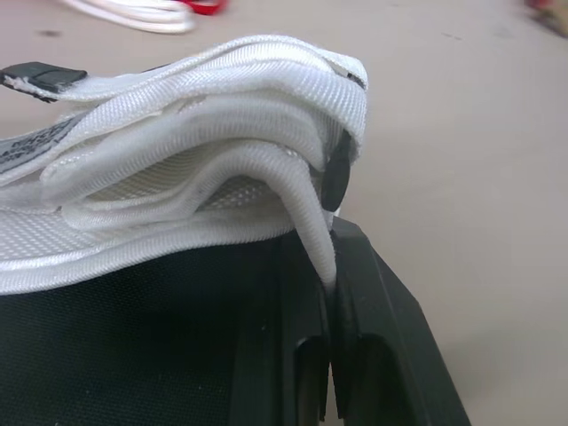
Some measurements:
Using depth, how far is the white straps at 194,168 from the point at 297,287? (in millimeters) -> Looks like 32 mm.
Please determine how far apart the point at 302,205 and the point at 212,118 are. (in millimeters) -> Around 23 mm, point to point.
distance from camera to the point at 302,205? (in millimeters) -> I'd say 65 mm.
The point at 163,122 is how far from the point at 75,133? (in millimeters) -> The distance is about 27 mm.
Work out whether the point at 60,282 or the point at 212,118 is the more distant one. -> The point at 60,282 is the farther one.
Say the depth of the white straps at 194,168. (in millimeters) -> Close to 71 mm.
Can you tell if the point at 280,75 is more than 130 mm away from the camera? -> No.
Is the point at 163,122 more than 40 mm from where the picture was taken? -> Yes.
